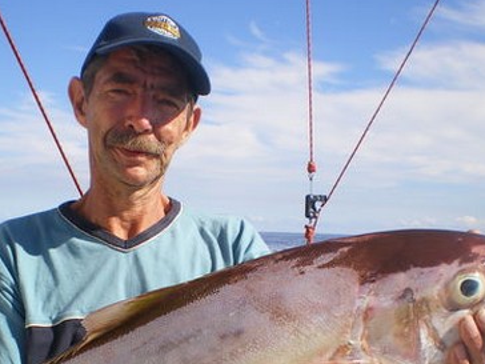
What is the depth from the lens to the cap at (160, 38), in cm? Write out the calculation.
Edge pixels: (83, 63), (211, 88)
Real size across the view ≈ 17.9 cm
Apparent size = √((211 − 83)² + (88 − 63)²) = 130 px
Focal length ≈ 870 px
Distance = focal length × real size ÷ apparent size = 870 × 17.9 ÷ 130 = 119.8 cm
